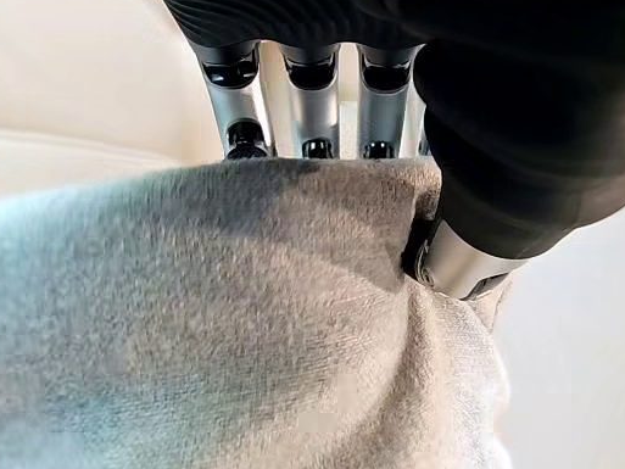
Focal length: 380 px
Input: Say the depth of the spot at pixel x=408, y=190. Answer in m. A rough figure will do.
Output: approx. 0.09m
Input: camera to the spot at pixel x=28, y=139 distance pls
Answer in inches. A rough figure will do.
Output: approx. 14in
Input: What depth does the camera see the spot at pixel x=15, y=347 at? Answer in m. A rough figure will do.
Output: approx. 0.10m
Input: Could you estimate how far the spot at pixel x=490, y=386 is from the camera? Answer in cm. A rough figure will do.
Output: approx. 11cm
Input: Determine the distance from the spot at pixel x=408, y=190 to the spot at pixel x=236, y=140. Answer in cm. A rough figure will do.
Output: approx. 7cm
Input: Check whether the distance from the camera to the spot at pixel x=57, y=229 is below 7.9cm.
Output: nope
